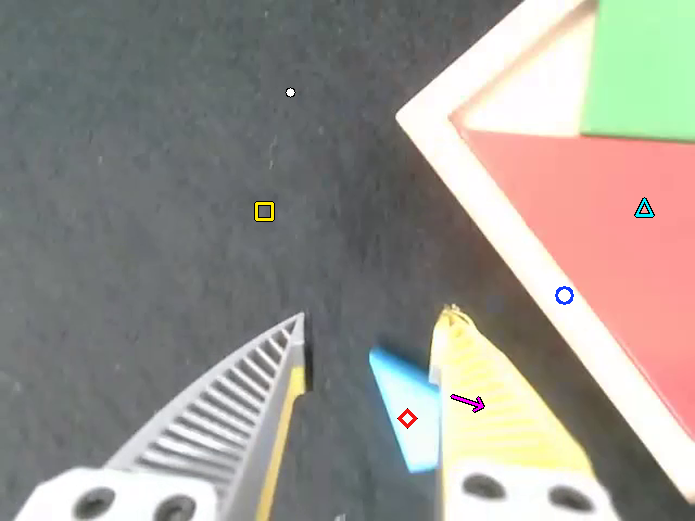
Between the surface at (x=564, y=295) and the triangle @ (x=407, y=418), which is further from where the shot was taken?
the triangle @ (x=407, y=418)
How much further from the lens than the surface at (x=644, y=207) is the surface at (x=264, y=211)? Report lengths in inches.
2.0 inches
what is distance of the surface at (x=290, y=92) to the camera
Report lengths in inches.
6.7 inches
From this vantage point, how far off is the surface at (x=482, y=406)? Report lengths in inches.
3.8 inches
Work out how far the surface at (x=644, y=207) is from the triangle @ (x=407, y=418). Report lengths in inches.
3.6 inches
